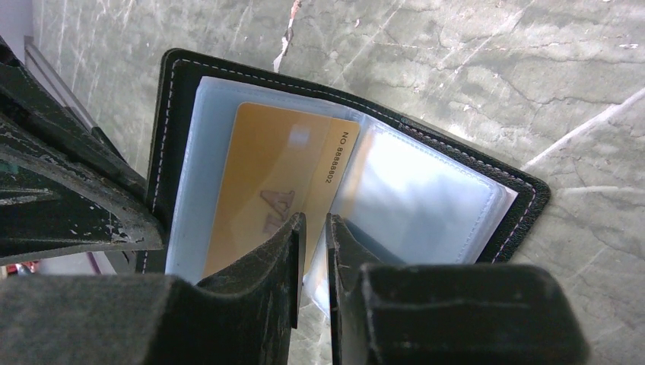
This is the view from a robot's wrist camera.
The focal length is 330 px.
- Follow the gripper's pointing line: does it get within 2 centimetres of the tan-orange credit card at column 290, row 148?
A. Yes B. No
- B
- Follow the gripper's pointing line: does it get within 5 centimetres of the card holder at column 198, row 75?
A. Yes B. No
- B
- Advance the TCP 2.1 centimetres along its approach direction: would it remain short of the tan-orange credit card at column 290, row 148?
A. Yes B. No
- B
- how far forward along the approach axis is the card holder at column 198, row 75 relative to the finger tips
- 12 millimetres
